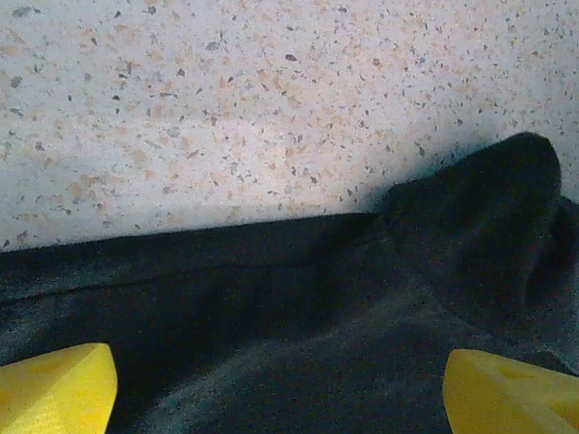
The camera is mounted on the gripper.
Operator: Which one is closer to the lens, the spot at pixel column 286, row 24 or the spot at pixel column 139, row 286, in this image?
Robot: The spot at pixel column 139, row 286.
Operator: Depth estimate for the spot at pixel column 367, row 163, please.
Robot: Approximately 168 millimeters.
Operator: What's the length of the vector from the spot at pixel column 139, row 286 to the spot at pixel column 569, row 10?
Robot: Approximately 261 millimeters.
Operator: Estimate the real-world distance between the spot at pixel column 447, row 25 and the spot at pixel column 367, row 163.
Robot: Approximately 76 millimeters.
Operator: Which one is less deep in the scene, the spot at pixel column 569, row 10 or the spot at pixel column 194, row 78?
Robot: The spot at pixel column 194, row 78.
